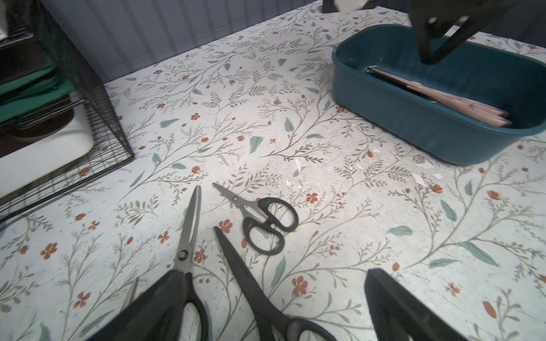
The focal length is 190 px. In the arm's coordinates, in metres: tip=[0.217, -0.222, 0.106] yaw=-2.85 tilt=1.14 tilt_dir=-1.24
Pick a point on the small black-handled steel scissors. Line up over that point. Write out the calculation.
Small black-handled steel scissors: pixel (260, 205)
Where the gripper would land: (282, 301)
Error right in the image ≈ -0.021 m
Error up in the image ≈ 0.088 m
Image right, in the arm's axes = (cos(yaw), sin(yaw)) = (cos(-2.85), sin(-2.85)) = (-0.958, -0.287)
Image up, in the arm's axes = (-sin(yaw), cos(yaw)) = (0.287, -0.958)
Move = error right × image right + error up × image up = -0.021 × (-0.958, -0.287) + 0.088 × (0.287, -0.958) = (0.045, -0.078) m
Goal = tip + move = (0.217, -0.222) + (0.045, -0.078) = (0.262, -0.300) m
Length of the move = √(0.045² + (-0.078)²) = 0.090 m
Lined up already (within 0.02 m)? 0.090 ≥ 0.02, so no
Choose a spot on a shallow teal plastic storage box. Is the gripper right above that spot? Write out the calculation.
Shallow teal plastic storage box: pixel (492, 76)
Where the gripper would land: (282, 301)
Error right in the image ≈ 0.301 m
Error up in the image ≈ 0.238 m
Image right, in the arm's axes = (cos(yaw), sin(yaw)) = (cos(-2.85), sin(-2.85)) = (-0.958, -0.287)
Image up, in the arm's axes = (-sin(yaw), cos(yaw)) = (0.287, -0.958)
Move = error right × image right + error up × image up = 0.301 × (-0.958, -0.287) + 0.238 × (0.287, -0.958) = (-0.220, -0.314) m
Goal = tip + move = (0.217, -0.222) + (-0.220, -0.314) = (-0.003, -0.536) m
Length of the move = √((-0.220)² + (-0.314)²) = 0.383 m
Lined up (within 0.02 m)? 0.383 ≥ 0.02, so no
